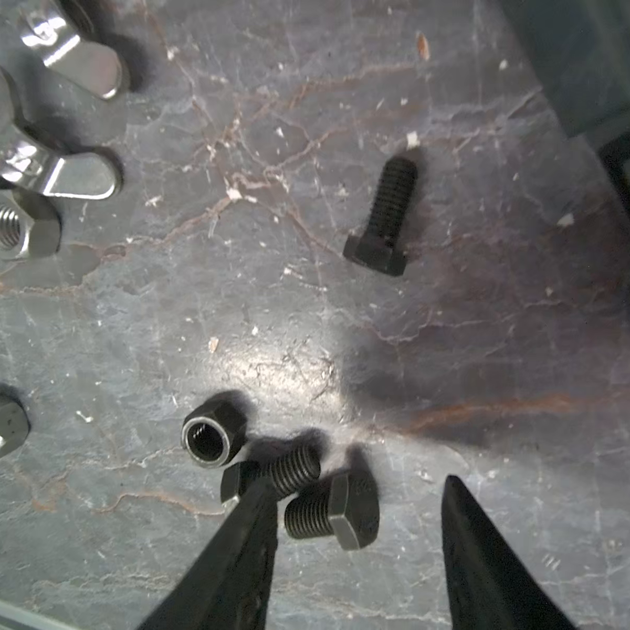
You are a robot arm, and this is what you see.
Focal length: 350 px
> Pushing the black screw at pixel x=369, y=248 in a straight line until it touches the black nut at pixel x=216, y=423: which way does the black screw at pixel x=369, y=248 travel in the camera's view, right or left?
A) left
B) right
A)
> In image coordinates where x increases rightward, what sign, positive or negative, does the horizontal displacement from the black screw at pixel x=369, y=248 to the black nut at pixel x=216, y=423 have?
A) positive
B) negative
B)
